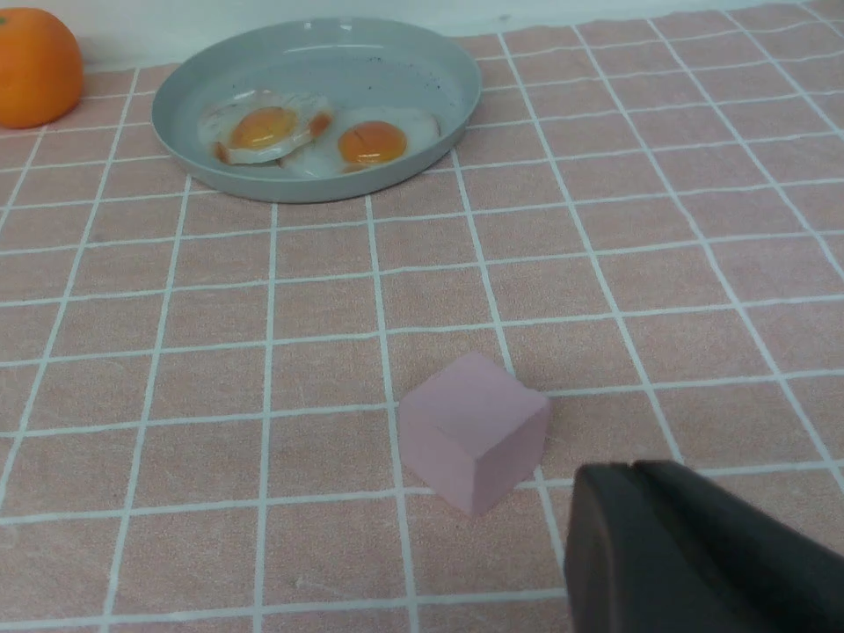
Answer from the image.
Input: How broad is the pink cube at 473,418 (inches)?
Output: 1.9 inches
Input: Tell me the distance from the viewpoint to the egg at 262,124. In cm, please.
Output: 44.7 centimeters
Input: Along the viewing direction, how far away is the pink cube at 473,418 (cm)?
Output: 25.0 centimeters
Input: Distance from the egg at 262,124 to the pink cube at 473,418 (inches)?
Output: 10.1 inches
